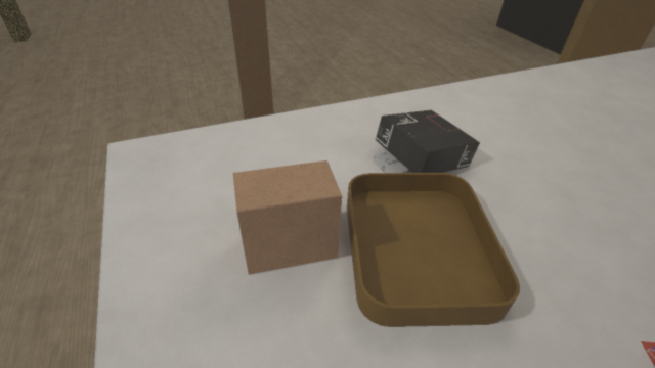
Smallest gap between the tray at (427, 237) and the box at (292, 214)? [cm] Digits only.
1.3

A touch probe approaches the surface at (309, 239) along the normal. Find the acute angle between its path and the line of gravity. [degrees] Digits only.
90

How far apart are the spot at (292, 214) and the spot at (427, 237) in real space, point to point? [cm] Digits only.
14.9

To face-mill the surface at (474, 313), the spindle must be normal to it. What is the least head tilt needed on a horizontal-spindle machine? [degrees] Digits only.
0

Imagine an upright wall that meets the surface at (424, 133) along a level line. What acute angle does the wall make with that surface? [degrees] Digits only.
81

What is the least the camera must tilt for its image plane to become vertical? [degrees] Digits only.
41

